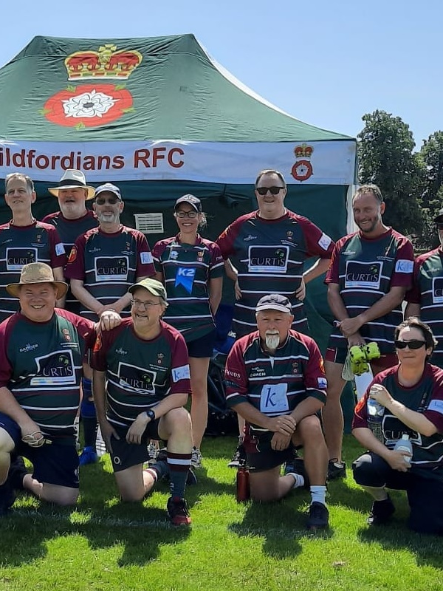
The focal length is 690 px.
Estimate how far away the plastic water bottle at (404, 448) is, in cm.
339.6
